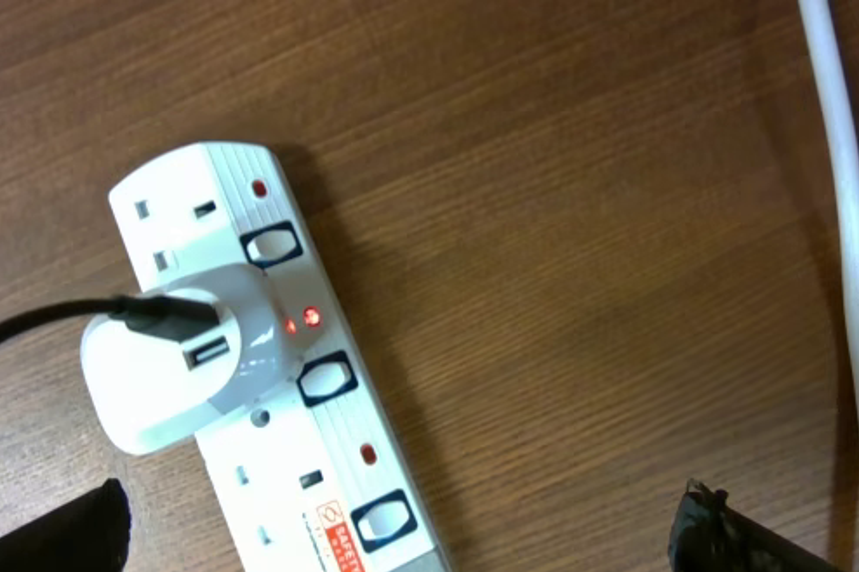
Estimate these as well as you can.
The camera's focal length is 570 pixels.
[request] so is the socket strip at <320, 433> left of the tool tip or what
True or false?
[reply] true
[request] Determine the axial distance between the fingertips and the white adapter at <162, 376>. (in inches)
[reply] ~3.1 inches
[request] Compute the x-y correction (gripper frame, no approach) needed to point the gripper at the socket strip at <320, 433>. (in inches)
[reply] left: 1.2 inches, down: 2.1 inches
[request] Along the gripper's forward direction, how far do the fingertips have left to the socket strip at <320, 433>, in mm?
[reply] ~93 millimetres
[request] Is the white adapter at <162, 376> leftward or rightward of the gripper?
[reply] left
